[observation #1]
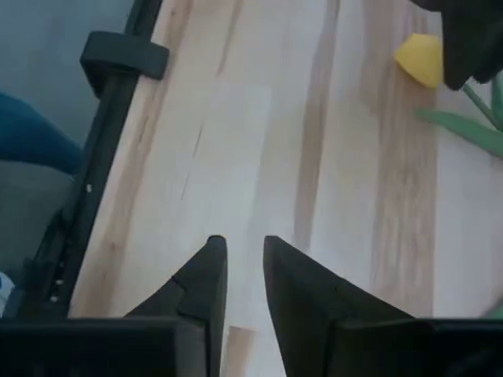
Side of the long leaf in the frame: right.
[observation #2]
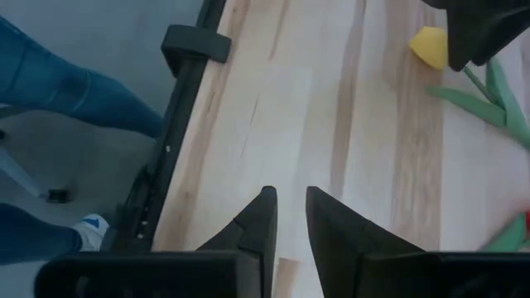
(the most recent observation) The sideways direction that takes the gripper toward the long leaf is right.
